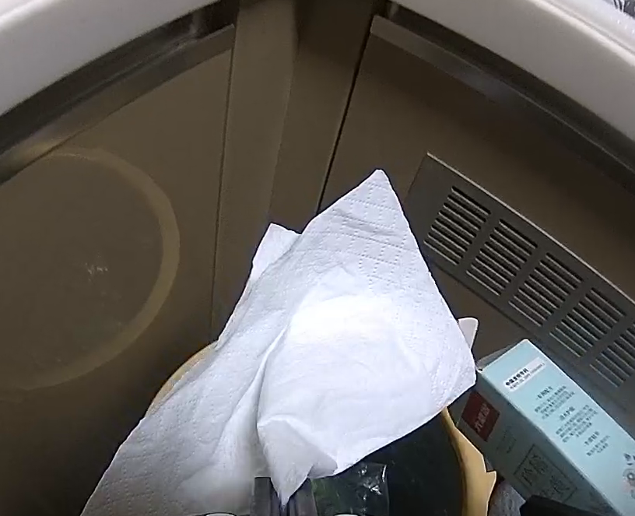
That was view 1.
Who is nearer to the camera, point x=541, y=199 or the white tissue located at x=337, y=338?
white tissue located at x=337, y=338
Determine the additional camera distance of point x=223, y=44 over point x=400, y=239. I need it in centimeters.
12
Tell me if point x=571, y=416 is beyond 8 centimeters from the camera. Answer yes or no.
yes
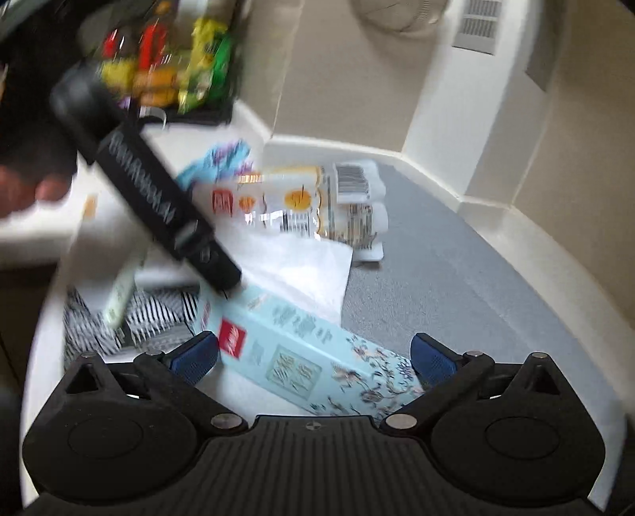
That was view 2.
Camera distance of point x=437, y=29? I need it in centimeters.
29
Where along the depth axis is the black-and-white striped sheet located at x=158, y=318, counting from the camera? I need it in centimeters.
15
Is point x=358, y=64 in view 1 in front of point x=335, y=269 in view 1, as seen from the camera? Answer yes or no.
no
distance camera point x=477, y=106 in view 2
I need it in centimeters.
29
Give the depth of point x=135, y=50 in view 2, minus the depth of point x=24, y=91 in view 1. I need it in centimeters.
22
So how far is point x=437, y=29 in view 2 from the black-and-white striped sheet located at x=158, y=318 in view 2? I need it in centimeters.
47
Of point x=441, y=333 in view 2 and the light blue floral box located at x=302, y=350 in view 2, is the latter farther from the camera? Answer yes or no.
no
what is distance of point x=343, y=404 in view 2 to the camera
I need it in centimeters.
13
